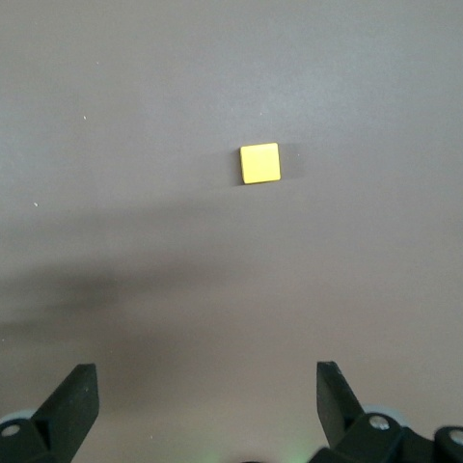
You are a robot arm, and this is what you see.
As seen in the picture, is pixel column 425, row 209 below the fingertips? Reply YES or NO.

NO

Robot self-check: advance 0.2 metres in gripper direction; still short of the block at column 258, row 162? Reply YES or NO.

YES

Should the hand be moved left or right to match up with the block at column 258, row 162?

right

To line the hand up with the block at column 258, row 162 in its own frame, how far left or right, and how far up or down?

0.054 metres to the right, 0.117 metres up

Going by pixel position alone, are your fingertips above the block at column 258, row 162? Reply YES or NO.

NO

